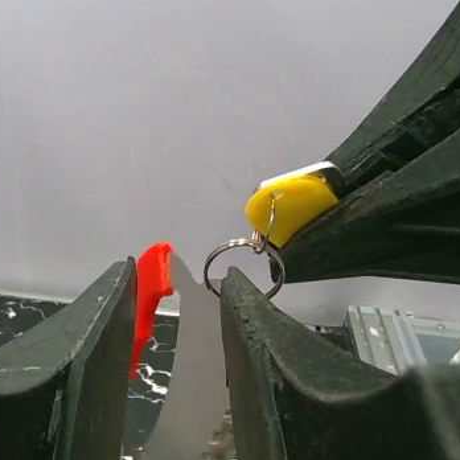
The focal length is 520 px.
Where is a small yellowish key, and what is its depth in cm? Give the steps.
Location: (299, 193)
Edge pixels: (253, 228), (321, 175)
Span in the image = sqrt((321 - 253)^2 + (228 - 175)^2) = 86 px
Real span: about 2.2 cm
Distance from the camera = focal length * real span / span in the image = 520 * 2.2 / 86 = 13.3 cm
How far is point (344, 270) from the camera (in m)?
0.149
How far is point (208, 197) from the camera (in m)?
0.697
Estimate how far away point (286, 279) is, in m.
0.151
